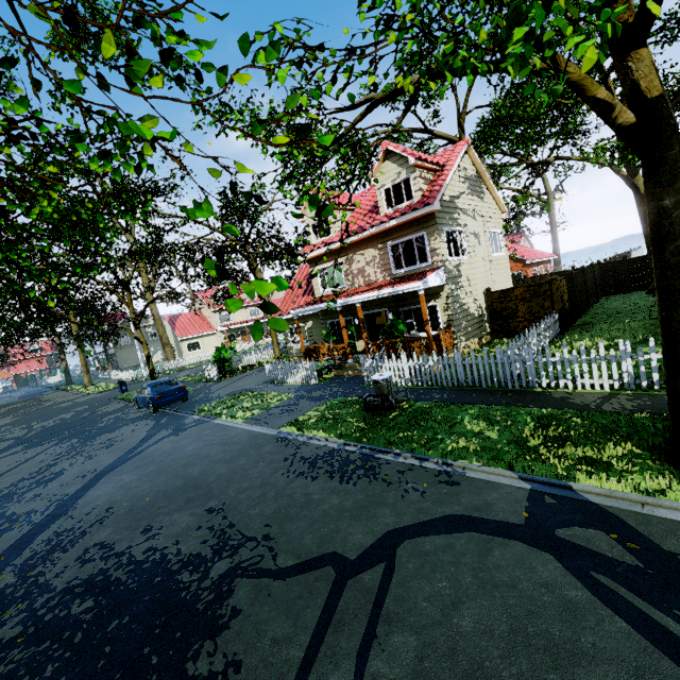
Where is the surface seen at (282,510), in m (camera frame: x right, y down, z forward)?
(-1.05, 3.08, 6.14)

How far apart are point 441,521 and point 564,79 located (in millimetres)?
5320

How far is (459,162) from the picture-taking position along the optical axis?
622 inches

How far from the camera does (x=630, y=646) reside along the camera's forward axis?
9.68 ft

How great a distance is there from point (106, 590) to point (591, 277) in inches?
1015

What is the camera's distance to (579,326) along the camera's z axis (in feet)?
51.2

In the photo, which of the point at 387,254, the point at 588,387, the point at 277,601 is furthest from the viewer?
the point at 387,254

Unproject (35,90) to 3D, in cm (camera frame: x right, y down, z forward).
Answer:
(-222, -182, 248)

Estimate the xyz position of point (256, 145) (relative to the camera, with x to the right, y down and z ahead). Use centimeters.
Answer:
(-237, -554, 966)

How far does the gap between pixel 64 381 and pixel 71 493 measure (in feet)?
220

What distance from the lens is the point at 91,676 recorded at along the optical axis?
3.71 meters

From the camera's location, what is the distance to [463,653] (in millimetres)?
3160

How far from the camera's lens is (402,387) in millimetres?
12078

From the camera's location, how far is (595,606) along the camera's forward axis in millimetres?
3350

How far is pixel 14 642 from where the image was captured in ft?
14.5

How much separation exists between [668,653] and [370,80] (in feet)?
20.7

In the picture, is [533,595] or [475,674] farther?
[533,595]

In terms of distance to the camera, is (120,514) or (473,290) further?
(473,290)

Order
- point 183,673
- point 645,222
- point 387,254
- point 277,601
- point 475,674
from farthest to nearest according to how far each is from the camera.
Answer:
point 645,222 → point 387,254 → point 277,601 → point 183,673 → point 475,674

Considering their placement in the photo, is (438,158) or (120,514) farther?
(438,158)

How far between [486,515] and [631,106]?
6.40 meters

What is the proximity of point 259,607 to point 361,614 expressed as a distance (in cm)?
130

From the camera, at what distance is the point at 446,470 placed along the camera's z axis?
6.40m
